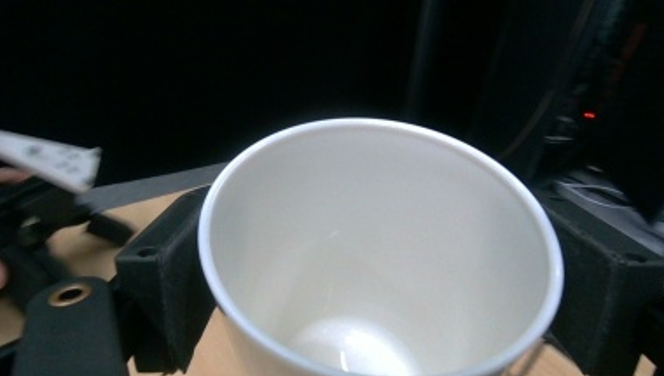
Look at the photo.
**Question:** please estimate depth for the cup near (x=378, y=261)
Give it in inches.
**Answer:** 5.4 in

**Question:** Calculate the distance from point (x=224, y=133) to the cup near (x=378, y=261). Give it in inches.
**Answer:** 41.7 in

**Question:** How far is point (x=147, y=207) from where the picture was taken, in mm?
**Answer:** 447 mm

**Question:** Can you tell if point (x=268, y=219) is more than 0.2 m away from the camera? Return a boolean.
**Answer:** false

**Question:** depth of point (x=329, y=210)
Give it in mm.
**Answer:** 126 mm

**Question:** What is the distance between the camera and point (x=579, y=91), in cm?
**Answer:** 174.2 cm

